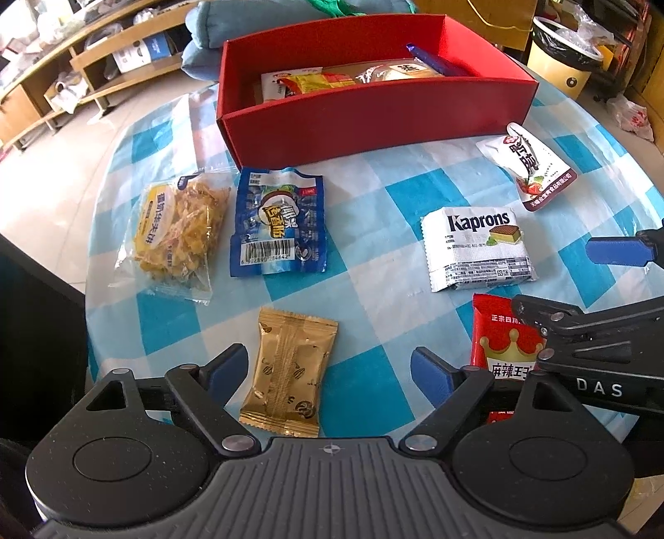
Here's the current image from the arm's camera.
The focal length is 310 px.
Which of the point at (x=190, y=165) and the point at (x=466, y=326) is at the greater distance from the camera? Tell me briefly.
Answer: The point at (x=190, y=165).
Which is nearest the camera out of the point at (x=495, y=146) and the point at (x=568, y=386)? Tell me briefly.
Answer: The point at (x=568, y=386) is nearer.
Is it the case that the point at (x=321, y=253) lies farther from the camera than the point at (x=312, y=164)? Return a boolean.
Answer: false
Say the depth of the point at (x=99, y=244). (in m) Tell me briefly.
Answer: I'd say 0.241 m.
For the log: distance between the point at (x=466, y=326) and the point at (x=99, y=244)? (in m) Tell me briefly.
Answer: Looks like 0.328 m.
